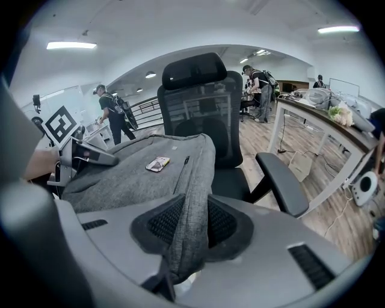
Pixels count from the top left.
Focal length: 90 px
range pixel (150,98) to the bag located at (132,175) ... 355.4 centimeters
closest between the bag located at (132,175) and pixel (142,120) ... the bag located at (132,175)
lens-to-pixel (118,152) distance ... 20.9 centimeters
